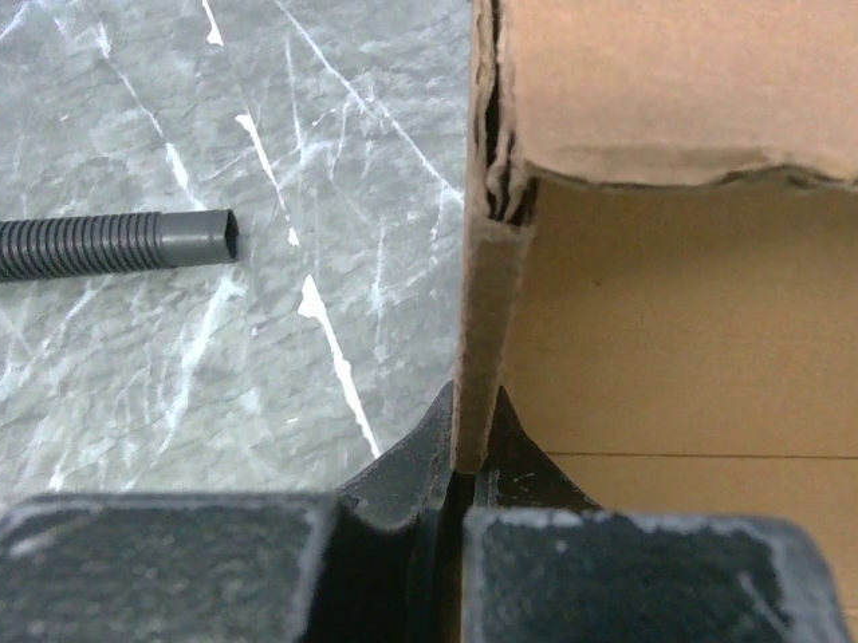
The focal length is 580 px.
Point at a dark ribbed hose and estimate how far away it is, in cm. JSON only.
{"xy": [44, 248], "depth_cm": 23.2}
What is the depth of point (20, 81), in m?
0.30
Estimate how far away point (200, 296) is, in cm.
24.9
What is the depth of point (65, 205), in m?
0.27
